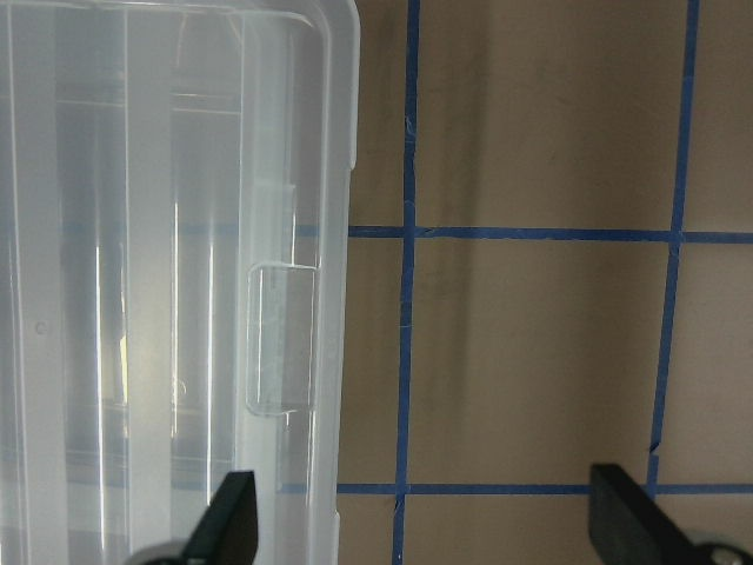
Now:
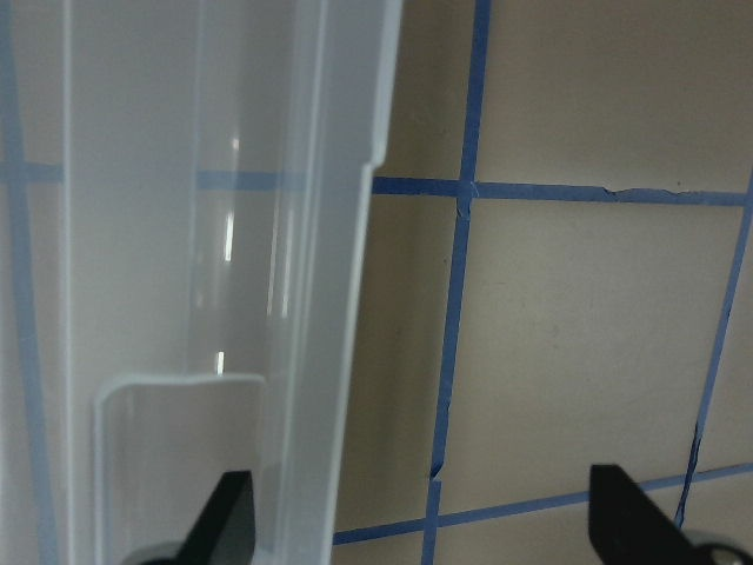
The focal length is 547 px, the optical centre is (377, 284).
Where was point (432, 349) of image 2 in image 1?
[651, 350]
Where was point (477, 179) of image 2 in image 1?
[683, 229]
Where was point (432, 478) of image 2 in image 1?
[651, 452]
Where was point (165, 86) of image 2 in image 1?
[486, 181]
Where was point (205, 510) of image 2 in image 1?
on the gripper
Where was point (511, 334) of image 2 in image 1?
[714, 344]
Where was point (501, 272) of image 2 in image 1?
[705, 296]
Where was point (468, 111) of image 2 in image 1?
[676, 184]
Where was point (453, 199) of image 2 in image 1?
[666, 243]
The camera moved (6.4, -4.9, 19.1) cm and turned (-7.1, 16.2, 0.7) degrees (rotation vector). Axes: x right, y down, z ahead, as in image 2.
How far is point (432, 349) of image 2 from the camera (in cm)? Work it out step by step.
Same point in image 1: (651, 350)
Lens distortion: small
Without the rotation = (651, 350) rotated by (7.1, -16.2, -0.7) degrees = (477, 276)
Parallax in y = 276 - 349 = -73 px
Pixels from centre = 276 - 284 = -8 px
Depth = (focal length * move down - pixels from centre * move ahead) / parallax = (547 * (-4.9) - (-8) * 19.1) / (-73) = (-2680.3 - (-152.8)) / (-73) = -2527.5 / (-73) = 34.6 cm
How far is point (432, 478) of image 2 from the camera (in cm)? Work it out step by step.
Same point in image 1: (651, 452)
Lens distortion: small
Without the rotation = (651, 452) rotated by (7.1, -16.2, -0.7) degrees = (474, 366)
Parallax in y = 366 - 478 = -112 px
Pixels from centre = 366 - 284 = 82 px
Depth = (focal length * move down - pixels from centre * move ahead) / parallax = (547 * (-4.9) - 82 * 19.1) / (-112) = (-2680.3 - 1566.2) / (-112) = -4246.5 / (-112) = 37.9 cm
